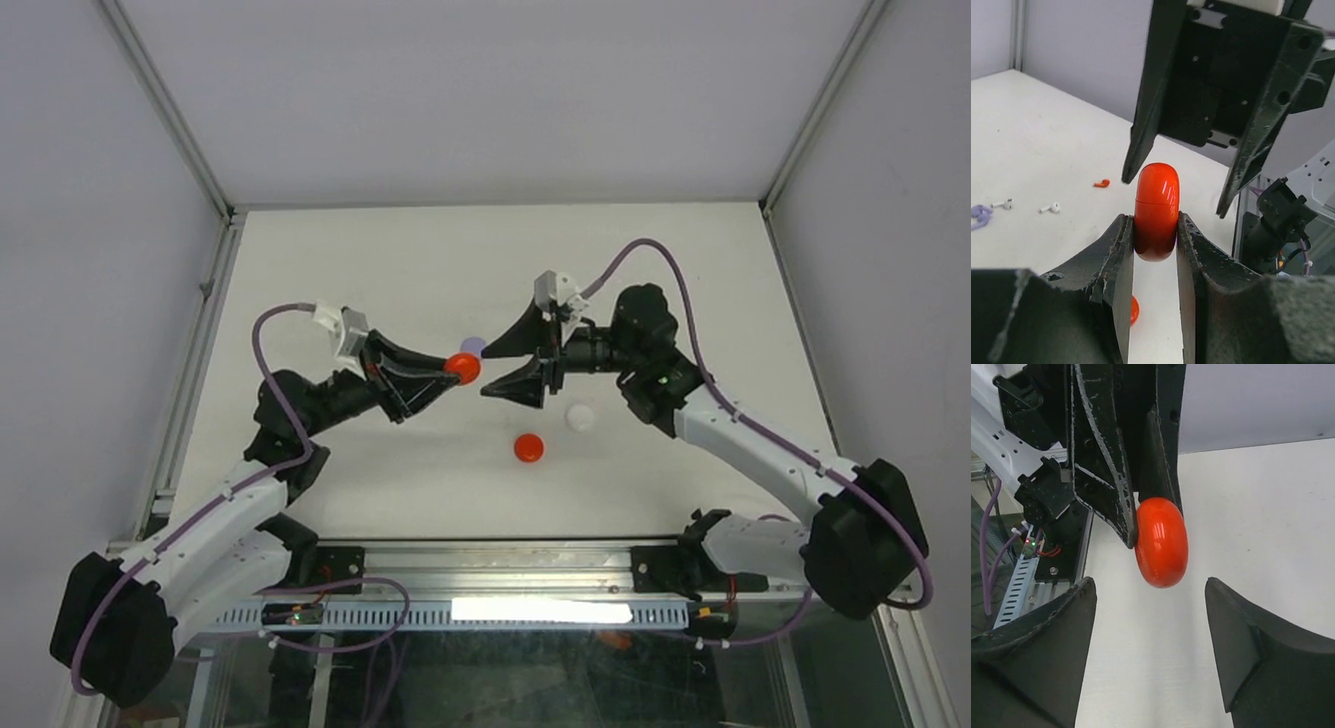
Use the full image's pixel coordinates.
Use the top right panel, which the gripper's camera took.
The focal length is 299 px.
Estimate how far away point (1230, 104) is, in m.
0.209
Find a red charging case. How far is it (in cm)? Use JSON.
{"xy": [1156, 211], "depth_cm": 12.9}
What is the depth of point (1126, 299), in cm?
11.2
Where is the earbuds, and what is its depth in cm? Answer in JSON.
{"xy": [1050, 207], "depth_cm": 48.0}
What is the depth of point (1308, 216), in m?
0.475
